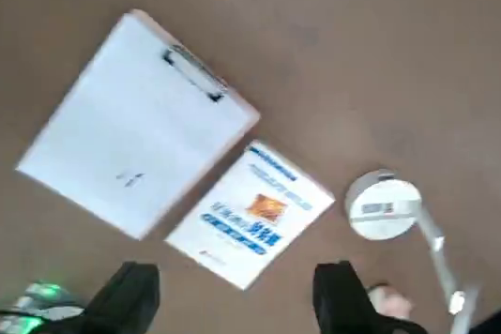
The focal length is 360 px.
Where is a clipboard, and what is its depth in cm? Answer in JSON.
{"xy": [147, 118], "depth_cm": 52.3}
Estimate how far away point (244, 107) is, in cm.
52.5
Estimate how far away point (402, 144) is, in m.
0.576
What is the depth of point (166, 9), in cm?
46.7
